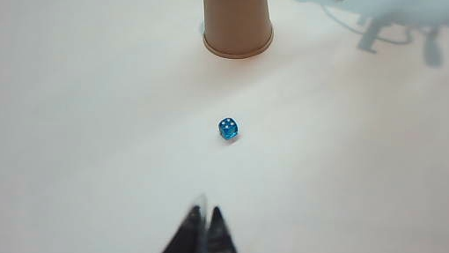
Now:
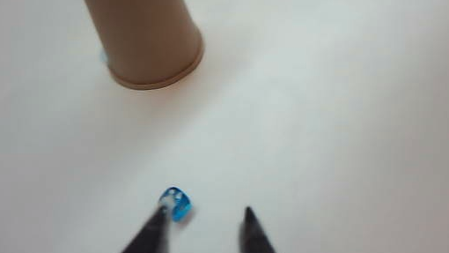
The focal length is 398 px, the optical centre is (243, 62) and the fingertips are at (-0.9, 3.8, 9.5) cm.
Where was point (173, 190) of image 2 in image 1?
[229, 120]
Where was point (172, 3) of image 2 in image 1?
[259, 4]
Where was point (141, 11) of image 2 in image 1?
[237, 4]
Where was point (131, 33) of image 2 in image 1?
[227, 17]
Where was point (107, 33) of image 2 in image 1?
[210, 14]
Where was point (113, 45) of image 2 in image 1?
[211, 23]
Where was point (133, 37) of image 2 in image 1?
[227, 19]
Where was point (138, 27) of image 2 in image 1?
[233, 14]
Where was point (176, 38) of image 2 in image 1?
[255, 27]
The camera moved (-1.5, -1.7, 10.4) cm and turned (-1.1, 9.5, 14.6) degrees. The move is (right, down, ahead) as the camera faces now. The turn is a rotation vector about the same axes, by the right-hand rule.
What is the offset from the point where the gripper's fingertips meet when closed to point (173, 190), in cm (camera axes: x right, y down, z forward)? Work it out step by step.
Same point in image 1: (229, 120)
Lens distortion: small
With the camera's turn undone = (229, 120) rotated by (1.1, -9.5, -14.6) degrees = (177, 123)
Shift in y = 123 - 190 = -67 px
Pixels from centre = 123 - 62 = 61 px
Depth = (focal length * move down - pixels from centre * move ahead) / shift = (398 * (-1.7) - 61 * 10.4) / (-67) = (-676.6 - 634.4) / (-67) = -1311 / (-67) = 19.6 cm
Right of the camera = (x - centre x) * depth / focal length = (173 - 243) * 19.6 / 398 = -3.4 cm
Down from the camera = (y - centre y) * depth / focal length = (190 - 62) * 19.6 / 398 = 6.3 cm
Offset = (right, down, depth) - fingertips = (-3.4, 6.3, 19.6) - (-0.9, 3.8, 9.5) = (-2.5, 2.5, 10.1) cm
Between the fingers? no
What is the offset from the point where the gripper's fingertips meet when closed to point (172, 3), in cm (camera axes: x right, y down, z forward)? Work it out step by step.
Same point in image 1: (259, 4)
Lens distortion: small
With the camera's turn undone = (259, 4) rotated by (1.1, -9.5, -14.6) degrees = (177, 2)
Shift in x = 177 - 172 = 5 px, too small to triangulate
Estimated depth: about 25.3 cm
Right of the camera = (x - centre x) * depth / focal length = (172 - 243) * 25.3 / 398 = -4.5 cm
Down from the camera = (y - centre y) * depth / focal length = (3 - 62) * 25.3 / 398 = -3.8 cm
Offset = (right, down, depth) - fingertips = (-4.5, -3.8, 25.3) - (-0.9, 3.8, 9.5) = (-3.6, -7.6, 15.8) cm
Between the fingers? no
